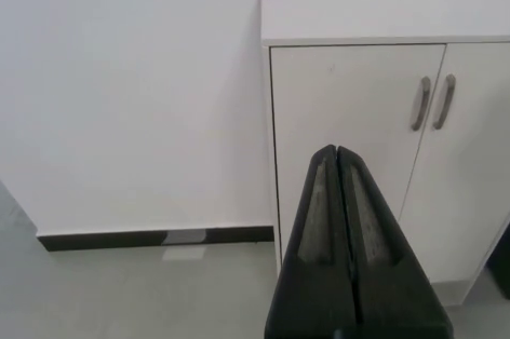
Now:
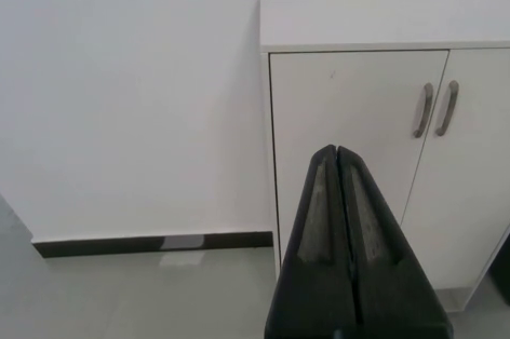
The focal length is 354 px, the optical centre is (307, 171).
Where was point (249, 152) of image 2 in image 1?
[250, 147]
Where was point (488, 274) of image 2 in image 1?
[486, 267]
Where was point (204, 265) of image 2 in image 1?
[207, 259]
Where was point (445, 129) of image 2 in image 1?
[442, 122]
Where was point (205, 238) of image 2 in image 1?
[207, 232]
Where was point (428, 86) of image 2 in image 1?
[425, 80]
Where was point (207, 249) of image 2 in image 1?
[209, 244]
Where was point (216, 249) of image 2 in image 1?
[218, 244]
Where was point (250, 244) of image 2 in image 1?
[251, 239]
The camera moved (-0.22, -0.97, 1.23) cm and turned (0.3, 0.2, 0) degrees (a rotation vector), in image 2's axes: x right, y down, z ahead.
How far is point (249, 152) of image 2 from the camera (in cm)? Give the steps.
Same point in image 1: (250, 147)
Lens distortion: small
With the camera's turn undone = (250, 147) rotated by (-0.3, -0.2, 0) degrees = (249, 149)
Shift in y = 149 − 152 = -3 px, too small to triangulate
Estimated depth ≈ 92.1 cm
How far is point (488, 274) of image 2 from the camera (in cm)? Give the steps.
Same point in image 1: (486, 267)
Lens distortion: small
With the camera's turn undone = (486, 267) rotated by (-0.3, -0.2, 0) degrees = (485, 269)
Shift in y = 269 − 274 = -5 px, too small to triangulate
Estimated depth ≈ 112.8 cm
